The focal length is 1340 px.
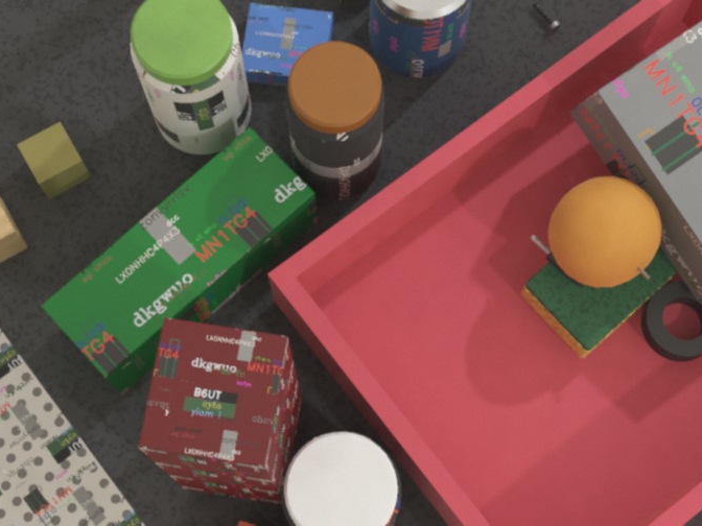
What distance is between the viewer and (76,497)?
185.7 cm

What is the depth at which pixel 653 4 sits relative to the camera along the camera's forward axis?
0.968 m

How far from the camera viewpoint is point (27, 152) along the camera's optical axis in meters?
0.980

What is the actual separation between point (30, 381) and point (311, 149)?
3.631ft

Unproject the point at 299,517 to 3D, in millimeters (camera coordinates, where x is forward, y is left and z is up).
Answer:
(843, 33, -160)

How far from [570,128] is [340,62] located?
22.7 centimetres

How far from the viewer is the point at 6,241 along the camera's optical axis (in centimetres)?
96.6

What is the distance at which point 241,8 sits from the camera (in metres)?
1.050

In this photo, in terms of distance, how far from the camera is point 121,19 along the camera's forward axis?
104.8 centimetres

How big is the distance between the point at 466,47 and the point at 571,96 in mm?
93

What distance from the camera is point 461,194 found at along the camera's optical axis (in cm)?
100.5

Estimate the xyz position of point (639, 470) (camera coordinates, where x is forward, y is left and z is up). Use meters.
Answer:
(0.949, -0.205, -0.147)

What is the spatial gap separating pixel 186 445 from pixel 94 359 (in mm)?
185

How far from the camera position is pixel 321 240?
0.920 m

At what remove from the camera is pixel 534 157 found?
3.324ft

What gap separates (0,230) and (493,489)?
397 millimetres

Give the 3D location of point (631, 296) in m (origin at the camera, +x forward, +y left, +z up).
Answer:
(0.951, -0.200, -0.024)

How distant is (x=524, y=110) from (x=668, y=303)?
0.173m
